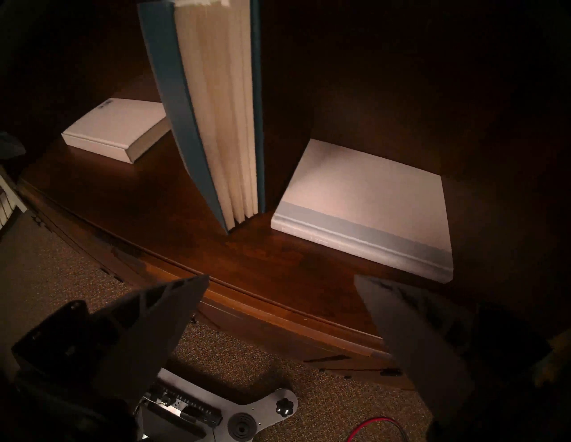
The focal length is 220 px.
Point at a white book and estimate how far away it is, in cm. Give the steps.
Position in the image: (377, 209)
Opposite edges: (290, 182), (448, 231)
Size in the image = √((448 − 290)² + (231 − 182)²) = 165 px
Physical size ≈ 23.6 cm
Depth = focal length × physical size / size in the image = 220 × 23.6 / 165 = 31.5 cm
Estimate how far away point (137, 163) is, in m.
0.359
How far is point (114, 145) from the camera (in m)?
0.341
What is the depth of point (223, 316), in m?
0.351
